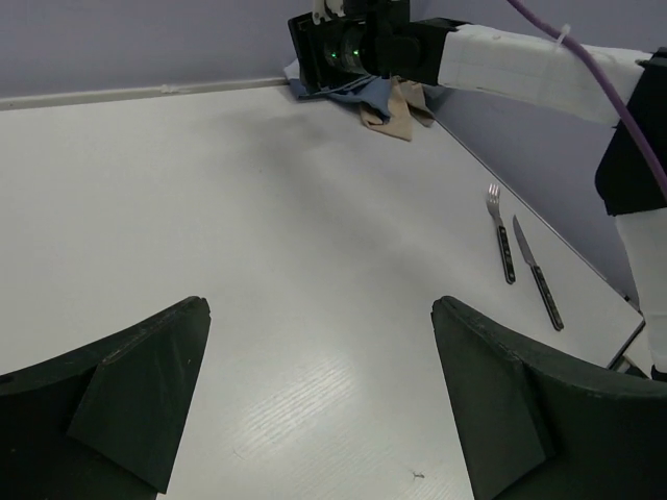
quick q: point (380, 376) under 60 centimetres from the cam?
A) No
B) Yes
B) Yes
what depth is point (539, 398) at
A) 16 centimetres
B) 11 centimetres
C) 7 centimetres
C) 7 centimetres
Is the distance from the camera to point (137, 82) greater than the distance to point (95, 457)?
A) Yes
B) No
A) Yes
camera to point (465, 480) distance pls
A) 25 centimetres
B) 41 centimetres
B) 41 centimetres
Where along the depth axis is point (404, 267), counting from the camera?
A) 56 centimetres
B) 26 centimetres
A) 56 centimetres
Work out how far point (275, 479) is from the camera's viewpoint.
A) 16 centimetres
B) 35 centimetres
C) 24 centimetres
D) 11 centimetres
B) 35 centimetres
